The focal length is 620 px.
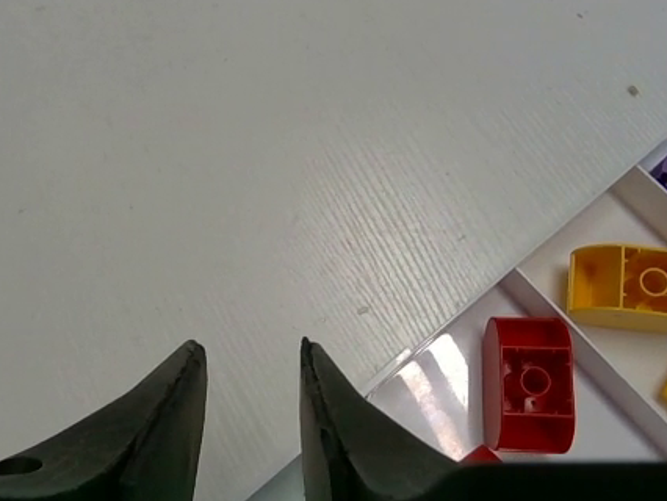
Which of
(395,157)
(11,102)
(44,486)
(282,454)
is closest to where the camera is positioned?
(44,486)

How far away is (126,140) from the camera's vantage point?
0.376 metres

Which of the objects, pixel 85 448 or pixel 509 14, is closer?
pixel 85 448

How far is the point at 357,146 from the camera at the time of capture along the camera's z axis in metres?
0.366

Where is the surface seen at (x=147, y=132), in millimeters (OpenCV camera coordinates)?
(-115, -73, 377)

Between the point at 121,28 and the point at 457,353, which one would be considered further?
the point at 121,28

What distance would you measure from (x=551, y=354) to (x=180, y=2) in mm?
311

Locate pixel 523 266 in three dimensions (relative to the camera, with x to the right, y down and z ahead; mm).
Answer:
(101, 9, 337)

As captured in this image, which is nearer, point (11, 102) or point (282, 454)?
point (282, 454)

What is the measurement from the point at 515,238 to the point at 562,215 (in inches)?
1.13

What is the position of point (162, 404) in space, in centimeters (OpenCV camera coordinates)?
(-2.8, 2.5, 9.8)

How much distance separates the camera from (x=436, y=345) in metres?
0.329

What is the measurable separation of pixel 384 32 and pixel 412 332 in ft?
0.606

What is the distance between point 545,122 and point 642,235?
0.267ft

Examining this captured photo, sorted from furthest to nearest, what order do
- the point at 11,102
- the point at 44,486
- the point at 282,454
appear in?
the point at 11,102
the point at 282,454
the point at 44,486

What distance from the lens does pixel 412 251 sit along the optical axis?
34.7cm

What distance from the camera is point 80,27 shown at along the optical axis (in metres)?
0.400

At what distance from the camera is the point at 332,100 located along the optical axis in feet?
1.230

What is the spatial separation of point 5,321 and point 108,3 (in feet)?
0.718

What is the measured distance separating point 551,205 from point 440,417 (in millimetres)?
132

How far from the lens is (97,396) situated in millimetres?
333

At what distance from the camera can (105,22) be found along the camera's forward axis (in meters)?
0.400

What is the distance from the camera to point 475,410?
1.043 feet
